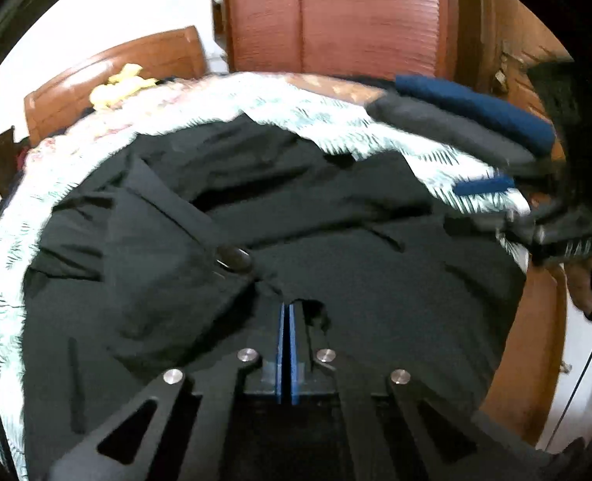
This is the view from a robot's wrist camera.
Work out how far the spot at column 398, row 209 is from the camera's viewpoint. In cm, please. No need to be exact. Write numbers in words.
twenty centimetres
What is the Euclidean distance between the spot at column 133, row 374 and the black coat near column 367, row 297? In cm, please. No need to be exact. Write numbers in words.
seventeen centimetres
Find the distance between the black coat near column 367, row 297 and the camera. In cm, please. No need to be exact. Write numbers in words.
fifteen centimetres
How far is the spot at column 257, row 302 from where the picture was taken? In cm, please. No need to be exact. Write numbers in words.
fifteen centimetres
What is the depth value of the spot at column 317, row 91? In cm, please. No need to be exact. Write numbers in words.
sixty-two centimetres
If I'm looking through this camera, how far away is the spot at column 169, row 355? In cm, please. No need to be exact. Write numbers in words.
twelve centimetres
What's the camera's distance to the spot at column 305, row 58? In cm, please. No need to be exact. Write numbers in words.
eighty-nine centimetres
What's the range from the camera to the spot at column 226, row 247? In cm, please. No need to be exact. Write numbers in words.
sixteen centimetres
